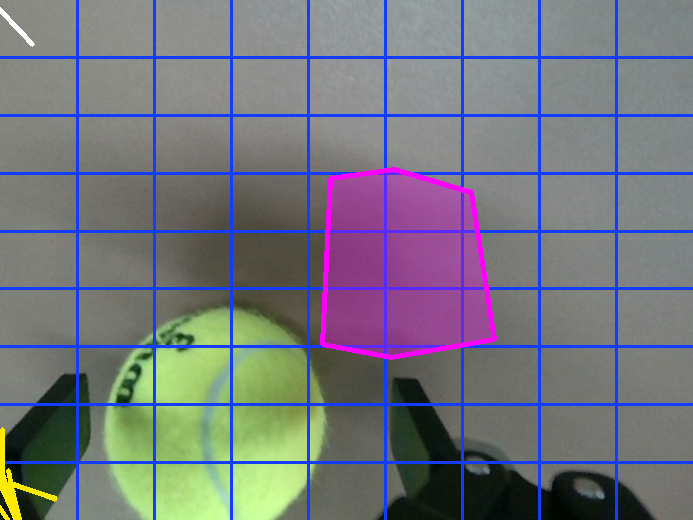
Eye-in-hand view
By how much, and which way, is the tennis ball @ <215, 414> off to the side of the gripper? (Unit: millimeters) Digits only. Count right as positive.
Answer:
-6
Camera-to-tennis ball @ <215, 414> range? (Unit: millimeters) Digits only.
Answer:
131
